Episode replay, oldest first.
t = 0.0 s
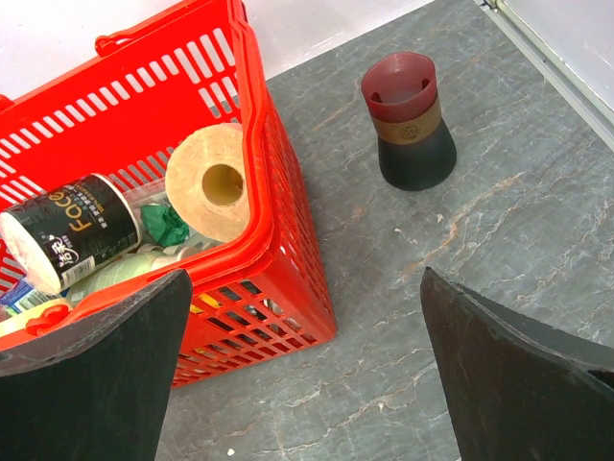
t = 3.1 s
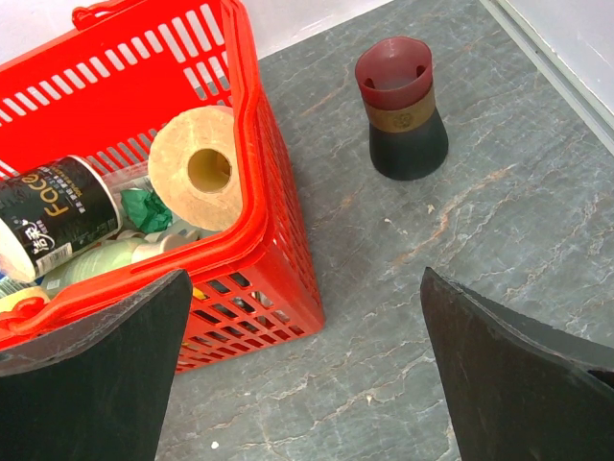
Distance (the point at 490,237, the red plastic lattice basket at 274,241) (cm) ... 27.1
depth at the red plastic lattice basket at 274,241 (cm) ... 22.7
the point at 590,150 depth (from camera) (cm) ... 41.9
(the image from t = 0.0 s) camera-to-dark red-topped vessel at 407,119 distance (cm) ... 39.9
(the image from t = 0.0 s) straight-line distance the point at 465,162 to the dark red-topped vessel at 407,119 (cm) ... 11.9
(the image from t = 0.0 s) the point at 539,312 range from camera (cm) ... 36.8
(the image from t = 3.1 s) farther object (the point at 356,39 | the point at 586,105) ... point at 356,39
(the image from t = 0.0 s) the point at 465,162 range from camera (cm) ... 47.6
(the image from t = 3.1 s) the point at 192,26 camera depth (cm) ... 43.1
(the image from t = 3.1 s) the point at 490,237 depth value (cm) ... 40.9
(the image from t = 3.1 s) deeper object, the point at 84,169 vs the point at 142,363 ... point at 84,169
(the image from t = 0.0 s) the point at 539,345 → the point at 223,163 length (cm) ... 34.3
